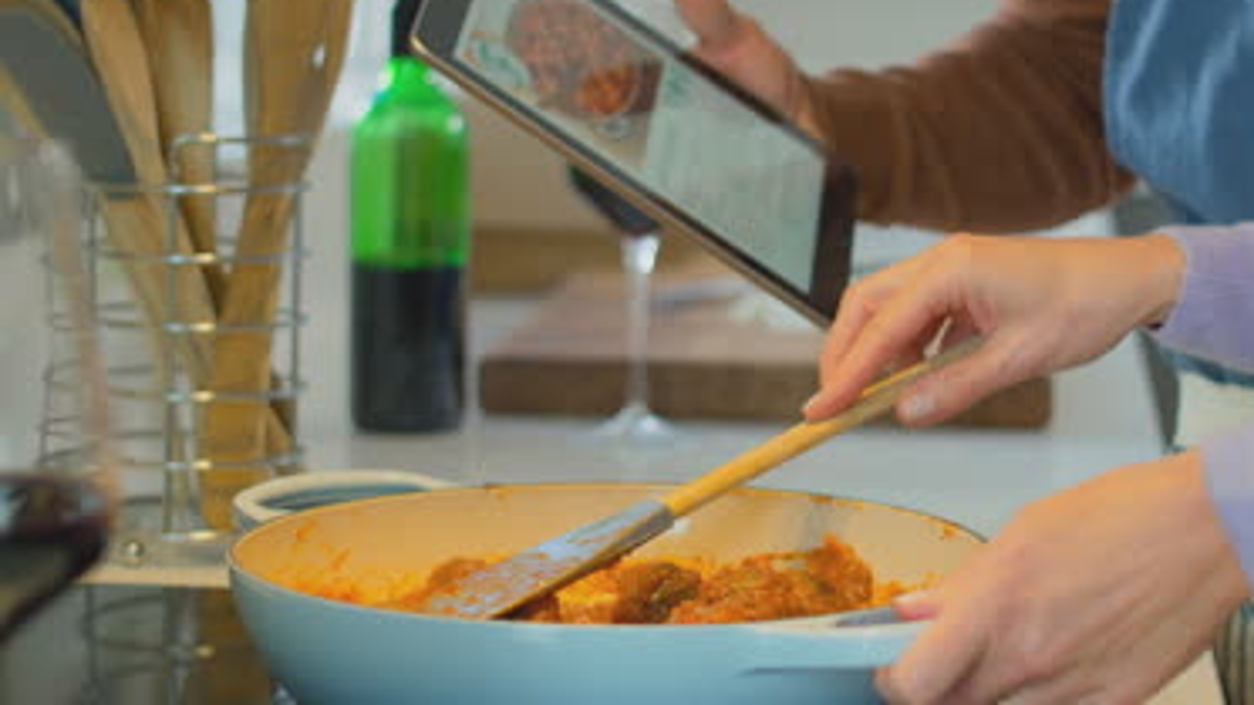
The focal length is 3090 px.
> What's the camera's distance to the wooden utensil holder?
1.4 metres.
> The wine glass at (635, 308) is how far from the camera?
1.9 metres.
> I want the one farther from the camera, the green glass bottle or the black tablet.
The green glass bottle.
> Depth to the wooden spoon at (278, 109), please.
1.4 metres.
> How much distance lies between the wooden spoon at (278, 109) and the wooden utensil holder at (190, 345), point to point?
0.1 metres.
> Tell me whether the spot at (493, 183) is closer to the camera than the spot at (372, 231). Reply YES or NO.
NO.
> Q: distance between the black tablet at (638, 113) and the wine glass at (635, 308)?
0.5 metres.
